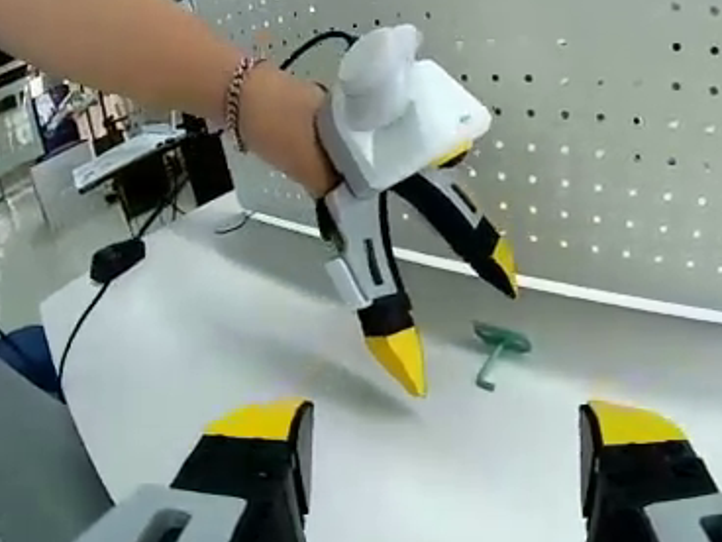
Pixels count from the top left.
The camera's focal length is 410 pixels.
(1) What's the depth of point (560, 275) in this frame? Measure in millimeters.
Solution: 317 mm.
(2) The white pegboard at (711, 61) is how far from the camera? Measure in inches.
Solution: 6 in.
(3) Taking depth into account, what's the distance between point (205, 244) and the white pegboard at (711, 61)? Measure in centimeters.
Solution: 60 cm.
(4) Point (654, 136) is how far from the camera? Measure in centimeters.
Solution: 21 cm.
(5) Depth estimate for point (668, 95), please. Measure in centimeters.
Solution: 19 cm.
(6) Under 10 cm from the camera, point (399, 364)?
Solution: No.
